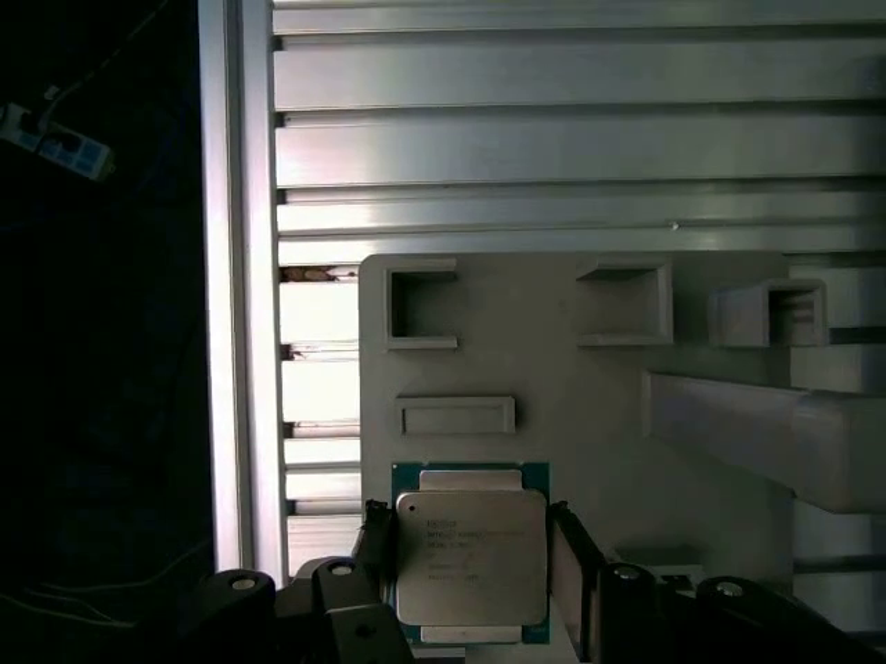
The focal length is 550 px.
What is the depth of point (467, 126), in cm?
27.9
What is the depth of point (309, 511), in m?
0.282
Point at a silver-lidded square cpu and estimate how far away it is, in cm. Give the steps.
Location: (472, 566)
Edges: (472, 491), (472, 625)
Apparent span = 625 − 491 = 134 px
True span ≈ 3.7 cm
Depth = focal length × true span ÷ apparent span = 550 × 3.7 ÷ 134 = 15.2 cm
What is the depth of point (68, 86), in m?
1.111
